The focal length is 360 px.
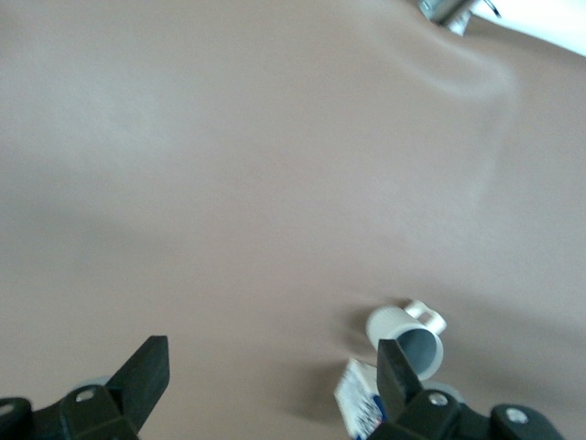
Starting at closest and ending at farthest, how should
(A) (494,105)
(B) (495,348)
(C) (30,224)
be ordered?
(C) (30,224)
(A) (494,105)
(B) (495,348)

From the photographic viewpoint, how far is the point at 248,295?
568mm

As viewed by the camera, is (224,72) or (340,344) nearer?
(224,72)

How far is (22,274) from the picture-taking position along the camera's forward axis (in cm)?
53.8

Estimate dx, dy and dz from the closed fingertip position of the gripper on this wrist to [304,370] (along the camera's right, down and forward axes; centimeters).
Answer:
(2.5, 18.1, 42.2)

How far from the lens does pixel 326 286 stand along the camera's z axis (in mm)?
576

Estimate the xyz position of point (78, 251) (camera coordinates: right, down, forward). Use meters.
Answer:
(-0.335, 0.043, 0.542)

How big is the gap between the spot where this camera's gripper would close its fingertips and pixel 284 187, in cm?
41.1

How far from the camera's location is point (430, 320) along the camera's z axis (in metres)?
0.53

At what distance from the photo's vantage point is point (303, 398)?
59.0cm

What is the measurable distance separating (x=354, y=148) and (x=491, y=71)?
255mm

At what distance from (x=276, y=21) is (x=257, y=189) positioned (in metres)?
0.26

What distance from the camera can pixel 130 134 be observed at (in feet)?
1.75

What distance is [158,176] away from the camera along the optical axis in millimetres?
541

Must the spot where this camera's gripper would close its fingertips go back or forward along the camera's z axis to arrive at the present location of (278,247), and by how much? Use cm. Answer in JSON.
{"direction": "forward", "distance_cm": 40.0}

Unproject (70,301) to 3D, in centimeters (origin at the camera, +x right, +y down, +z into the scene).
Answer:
(-35.1, 12.0, 54.7)

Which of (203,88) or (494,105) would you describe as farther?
(494,105)

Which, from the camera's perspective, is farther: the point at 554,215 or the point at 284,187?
the point at 554,215

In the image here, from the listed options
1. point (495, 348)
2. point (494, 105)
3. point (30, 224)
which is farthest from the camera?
point (495, 348)

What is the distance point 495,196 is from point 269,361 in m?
0.46

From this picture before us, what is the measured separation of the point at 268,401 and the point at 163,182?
394mm

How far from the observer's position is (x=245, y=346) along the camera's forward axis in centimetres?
57.4

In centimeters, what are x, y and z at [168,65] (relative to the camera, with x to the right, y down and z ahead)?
(-19.0, -23.7, 52.8)

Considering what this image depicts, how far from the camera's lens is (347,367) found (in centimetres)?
59.2

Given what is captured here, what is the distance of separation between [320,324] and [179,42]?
19.16 inches

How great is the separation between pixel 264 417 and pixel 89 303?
0.34 metres

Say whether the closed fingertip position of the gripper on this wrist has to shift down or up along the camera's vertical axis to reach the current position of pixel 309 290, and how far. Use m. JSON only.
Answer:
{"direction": "down", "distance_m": 0.045}
